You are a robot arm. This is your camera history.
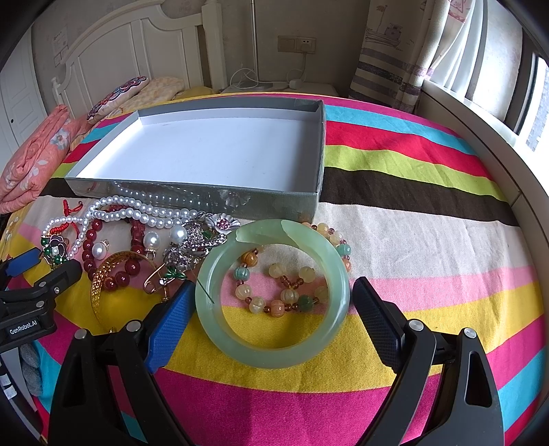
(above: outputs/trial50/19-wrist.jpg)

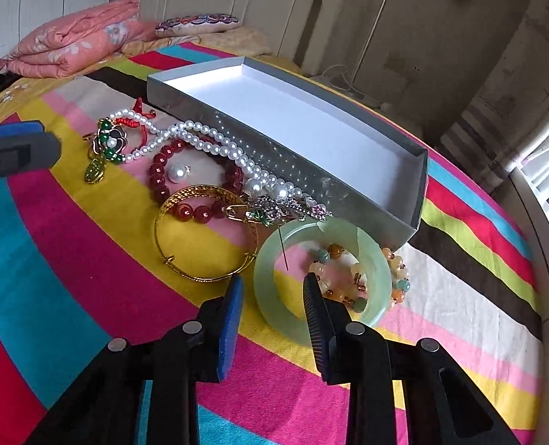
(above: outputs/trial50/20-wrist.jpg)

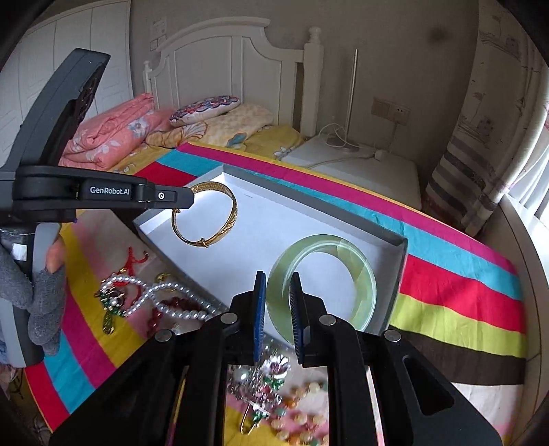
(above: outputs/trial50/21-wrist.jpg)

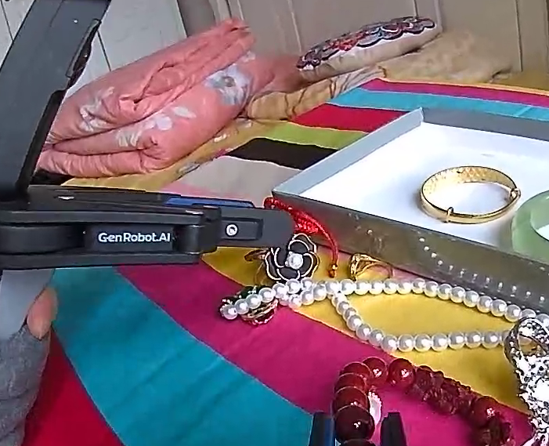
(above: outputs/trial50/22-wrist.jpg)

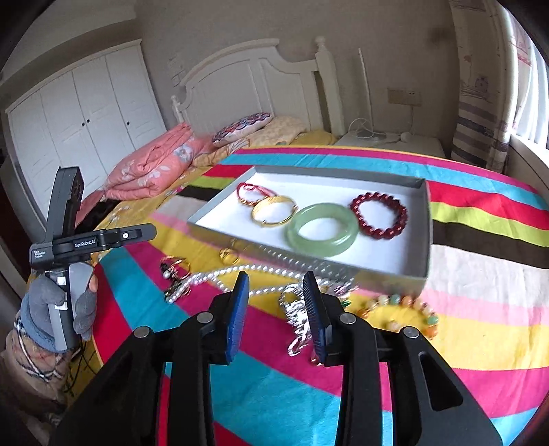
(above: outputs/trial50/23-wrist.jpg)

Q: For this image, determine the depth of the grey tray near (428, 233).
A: 0.168 m
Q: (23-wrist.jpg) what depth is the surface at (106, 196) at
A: 1.144 m
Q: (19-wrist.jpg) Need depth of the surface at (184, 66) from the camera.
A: 0.772 m
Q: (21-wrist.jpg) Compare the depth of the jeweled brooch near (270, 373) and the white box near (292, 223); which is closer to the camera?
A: The jeweled brooch
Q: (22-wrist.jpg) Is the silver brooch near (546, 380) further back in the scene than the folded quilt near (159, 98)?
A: No
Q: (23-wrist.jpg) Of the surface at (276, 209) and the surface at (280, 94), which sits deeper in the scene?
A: The surface at (280, 94)
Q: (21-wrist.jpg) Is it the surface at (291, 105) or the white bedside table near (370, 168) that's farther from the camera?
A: The surface at (291, 105)
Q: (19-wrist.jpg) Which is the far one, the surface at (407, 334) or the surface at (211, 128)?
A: The surface at (211, 128)
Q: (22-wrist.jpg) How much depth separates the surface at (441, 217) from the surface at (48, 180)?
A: 1.148 m
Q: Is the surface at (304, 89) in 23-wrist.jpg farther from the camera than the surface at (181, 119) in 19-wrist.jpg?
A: Yes
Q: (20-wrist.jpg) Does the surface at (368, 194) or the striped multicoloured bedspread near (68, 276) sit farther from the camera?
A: The surface at (368, 194)
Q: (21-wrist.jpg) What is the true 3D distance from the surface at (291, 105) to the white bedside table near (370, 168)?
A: 0.533 m
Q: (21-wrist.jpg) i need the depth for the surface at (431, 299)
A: 0.187 m
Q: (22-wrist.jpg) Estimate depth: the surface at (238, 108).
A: 1.330 m
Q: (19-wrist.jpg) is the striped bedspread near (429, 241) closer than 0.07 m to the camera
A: No
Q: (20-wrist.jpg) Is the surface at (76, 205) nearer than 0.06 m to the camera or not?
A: No
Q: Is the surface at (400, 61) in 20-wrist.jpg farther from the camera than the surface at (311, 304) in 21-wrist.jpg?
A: Yes
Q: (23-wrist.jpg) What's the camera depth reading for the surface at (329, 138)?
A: 0.998 m
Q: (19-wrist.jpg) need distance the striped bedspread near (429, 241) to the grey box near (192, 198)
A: 0.181 m
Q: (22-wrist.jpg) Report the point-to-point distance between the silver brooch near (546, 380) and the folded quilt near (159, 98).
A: 1.160 m
